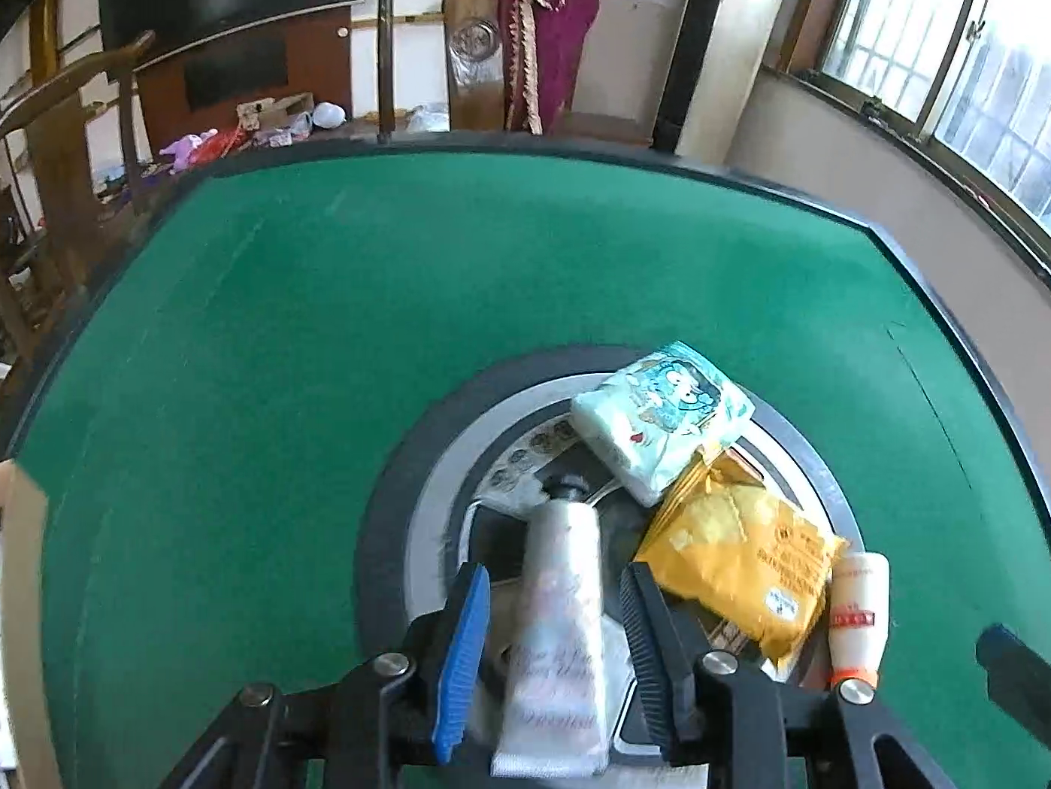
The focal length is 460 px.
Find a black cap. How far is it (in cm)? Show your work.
Position in the image: (563, 486)
Opposite edges: (544, 484), (590, 490)
Span in the image = sqrt((590 - 544)**2 + (490 - 484)**2) = 46 px
Actual span ~ 1.9 cm
Distance from the camera = focal length * actual span / span in the image = 460 * 1.9 / 46 = 19.0 cm
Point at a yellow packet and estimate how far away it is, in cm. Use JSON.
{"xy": [726, 544], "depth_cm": 15.9}
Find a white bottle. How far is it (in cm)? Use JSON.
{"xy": [859, 594], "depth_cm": 15.4}
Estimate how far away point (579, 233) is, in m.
0.310
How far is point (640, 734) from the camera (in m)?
0.141
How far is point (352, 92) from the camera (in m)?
1.350
